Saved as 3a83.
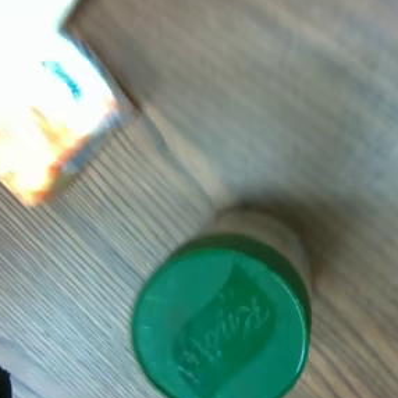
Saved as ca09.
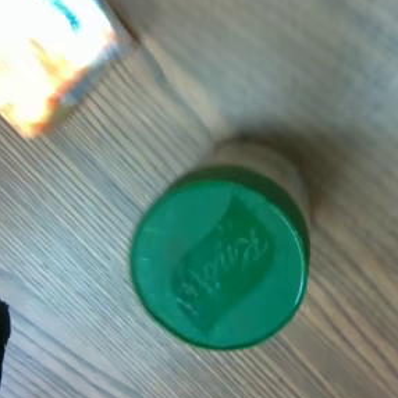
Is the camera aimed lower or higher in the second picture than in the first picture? lower
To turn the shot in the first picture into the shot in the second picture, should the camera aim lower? yes
